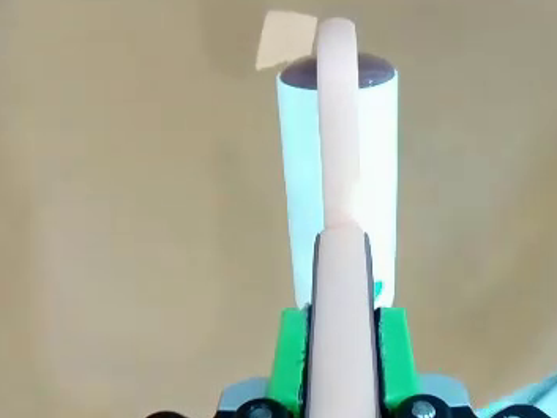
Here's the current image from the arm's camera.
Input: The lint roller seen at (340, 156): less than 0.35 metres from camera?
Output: yes
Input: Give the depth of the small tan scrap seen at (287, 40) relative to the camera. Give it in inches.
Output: roughly 14.6 inches
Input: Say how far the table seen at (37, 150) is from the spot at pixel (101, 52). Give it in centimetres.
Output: roughly 7.2 centimetres
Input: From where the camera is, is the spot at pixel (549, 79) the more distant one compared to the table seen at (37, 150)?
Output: yes
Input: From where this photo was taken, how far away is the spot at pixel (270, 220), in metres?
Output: roughly 0.415 metres
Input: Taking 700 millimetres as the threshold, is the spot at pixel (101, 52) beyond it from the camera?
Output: no
